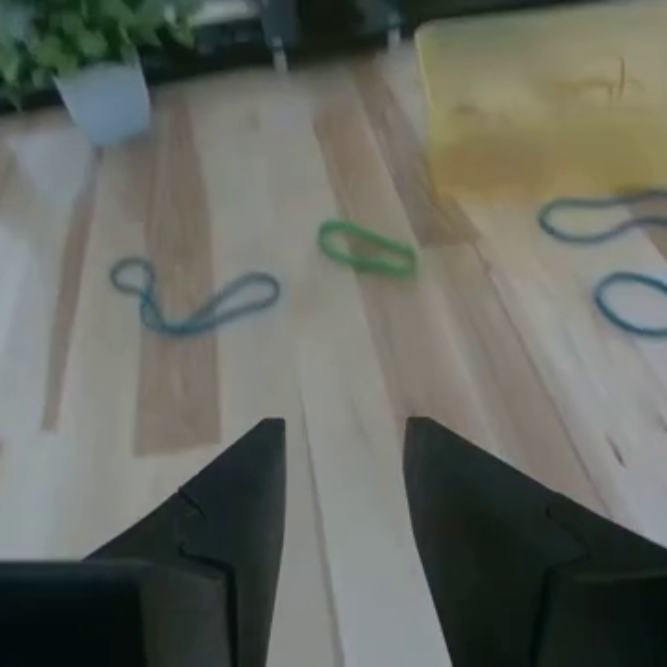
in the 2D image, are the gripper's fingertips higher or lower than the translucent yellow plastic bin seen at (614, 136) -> lower
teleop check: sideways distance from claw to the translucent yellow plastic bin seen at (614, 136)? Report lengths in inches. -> right: 7
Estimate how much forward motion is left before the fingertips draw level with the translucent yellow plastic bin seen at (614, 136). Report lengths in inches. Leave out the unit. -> 11
